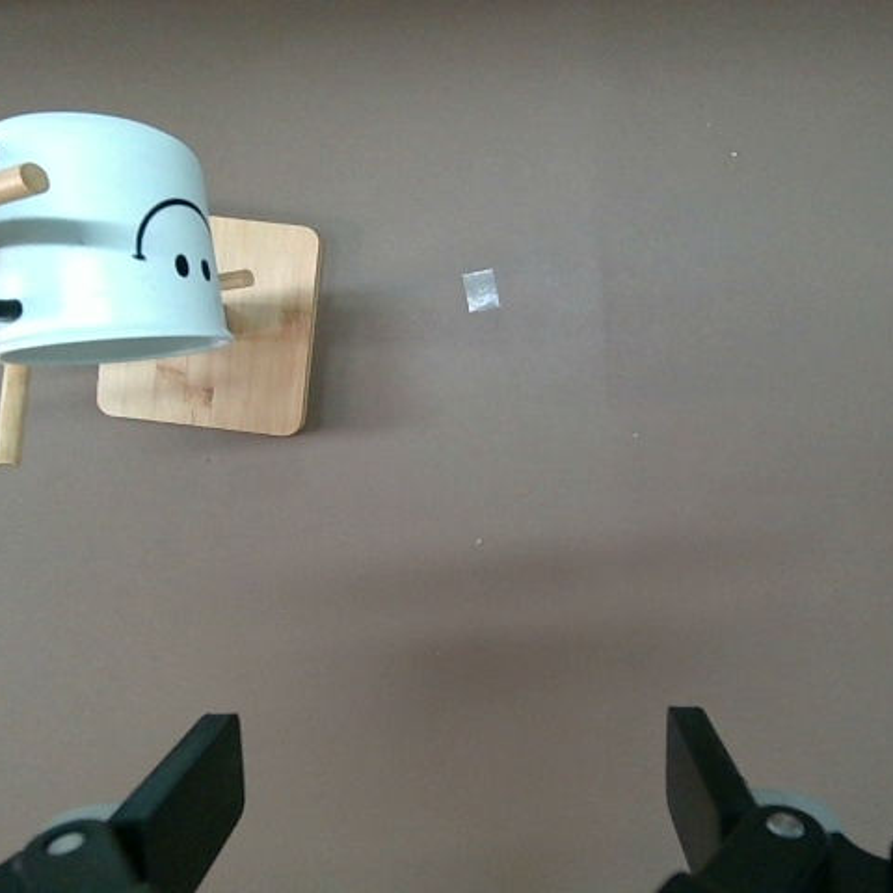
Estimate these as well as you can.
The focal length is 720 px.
Project the fingertip-to-tiny pale scrap at [480, 291] vector onto the approach axis: how long is it? Reply in plain English.
Answer:
Along where the gripper points, the separation between its tips and the tiny pale scrap at [480, 291] is 40.0 cm.
Gripper-frame vertical error to the tiny pale scrap at [480, 291]? Reply in plain English.
Answer:
The gripper-frame vertical offset from the gripper line to the tiny pale scrap at [480, 291] comes out to 15.2 cm up.
